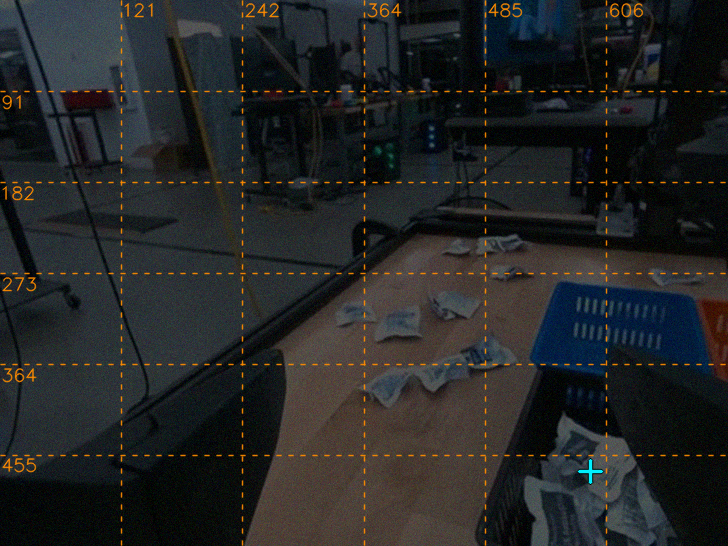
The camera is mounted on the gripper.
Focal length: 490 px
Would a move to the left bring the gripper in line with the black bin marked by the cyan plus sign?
no

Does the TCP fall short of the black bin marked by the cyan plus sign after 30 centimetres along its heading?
no

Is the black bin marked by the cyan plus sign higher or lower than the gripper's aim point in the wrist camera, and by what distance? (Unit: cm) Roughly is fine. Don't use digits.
down by fourteen centimetres

